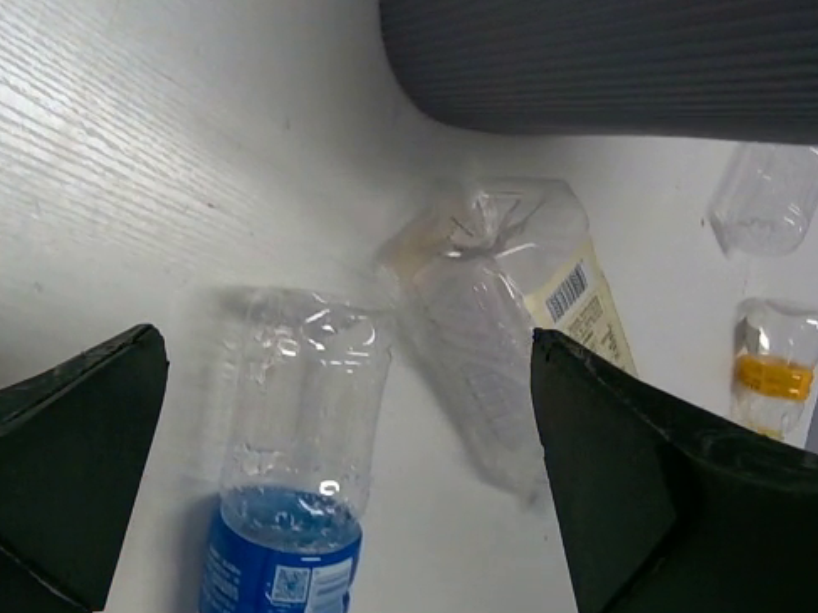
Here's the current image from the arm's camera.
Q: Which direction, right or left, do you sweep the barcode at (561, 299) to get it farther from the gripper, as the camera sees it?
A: right
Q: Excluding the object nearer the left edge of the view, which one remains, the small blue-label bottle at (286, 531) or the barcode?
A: the barcode
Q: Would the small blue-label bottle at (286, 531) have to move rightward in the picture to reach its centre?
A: yes
